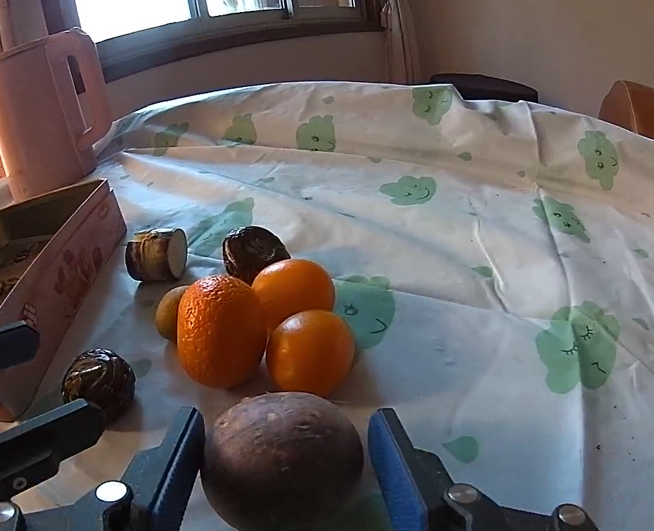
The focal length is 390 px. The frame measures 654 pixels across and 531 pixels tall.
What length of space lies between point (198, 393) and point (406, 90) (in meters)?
0.36

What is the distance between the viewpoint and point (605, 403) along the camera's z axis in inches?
5.27

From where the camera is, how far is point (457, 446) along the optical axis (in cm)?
12.9

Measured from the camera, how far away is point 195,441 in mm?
97

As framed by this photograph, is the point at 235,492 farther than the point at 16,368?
No

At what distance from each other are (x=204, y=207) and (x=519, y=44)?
7.755 ft

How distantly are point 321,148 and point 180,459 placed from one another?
350 millimetres

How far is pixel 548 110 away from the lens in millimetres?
333

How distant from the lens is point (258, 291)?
0.17 meters

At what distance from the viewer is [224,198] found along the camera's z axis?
307 mm

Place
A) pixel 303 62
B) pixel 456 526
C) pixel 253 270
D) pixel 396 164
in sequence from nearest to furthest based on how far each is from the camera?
pixel 456 526 → pixel 253 270 → pixel 396 164 → pixel 303 62

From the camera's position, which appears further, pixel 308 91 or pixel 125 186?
pixel 308 91

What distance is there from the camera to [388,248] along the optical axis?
236mm

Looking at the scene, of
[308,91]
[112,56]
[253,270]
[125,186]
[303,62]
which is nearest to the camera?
[253,270]

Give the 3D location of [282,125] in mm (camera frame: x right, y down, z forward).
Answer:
(-45, -151, 399)

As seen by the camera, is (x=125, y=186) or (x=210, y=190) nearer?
(x=210, y=190)

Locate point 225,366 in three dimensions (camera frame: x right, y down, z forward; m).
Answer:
(-0.038, 0.038, 0.140)

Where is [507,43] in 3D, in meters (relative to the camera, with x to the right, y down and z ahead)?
(1.100, -1.349, 1.878)

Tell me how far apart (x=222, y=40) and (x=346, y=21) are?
0.84 metres

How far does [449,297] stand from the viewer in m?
0.20

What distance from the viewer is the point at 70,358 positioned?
0.17m

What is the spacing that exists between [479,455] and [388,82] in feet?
7.89

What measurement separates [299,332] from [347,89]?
337 millimetres
